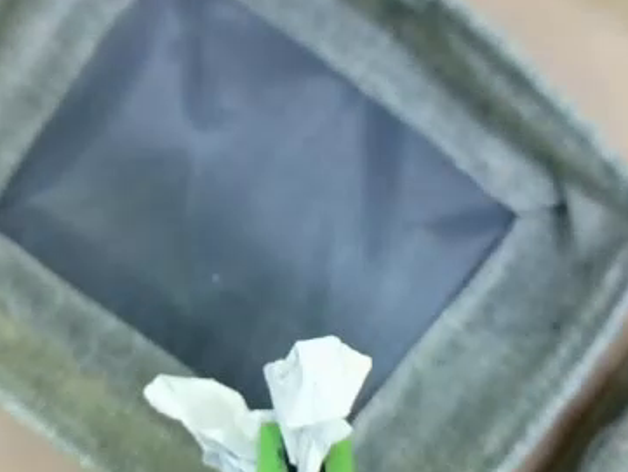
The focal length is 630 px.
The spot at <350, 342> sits 304 millimetres from the camera.
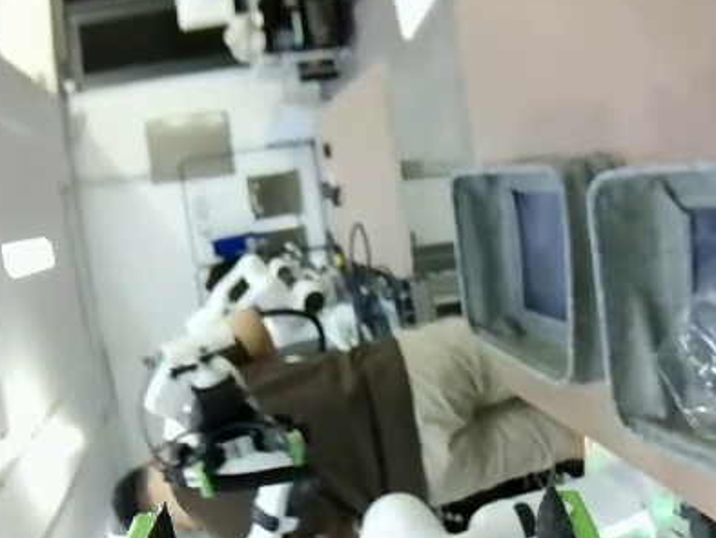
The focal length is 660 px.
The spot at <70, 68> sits 5821 millimetres from the camera.
